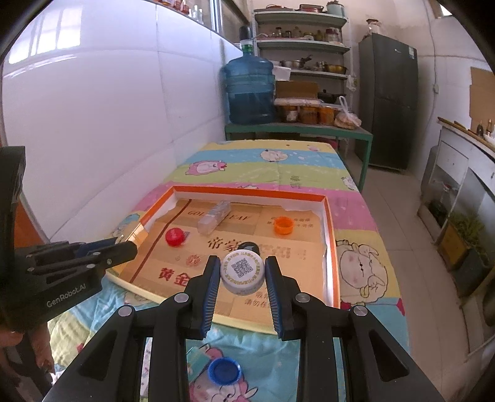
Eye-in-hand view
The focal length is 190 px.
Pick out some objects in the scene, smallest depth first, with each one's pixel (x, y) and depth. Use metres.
1. blue bottle cap: [223, 371], 0.134 m
2. black bottle cap: [251, 246], 0.248 m
3. red bottle cap: [175, 237], 0.272 m
4. clear plastic bottle: [207, 224], 0.278 m
5. orange bottle cap: [283, 225], 0.292 m
6. green metal table: [359, 133], 0.799 m
7. blue water jug: [249, 79], 0.816 m
8. brown cardboard box: [284, 89], 0.899 m

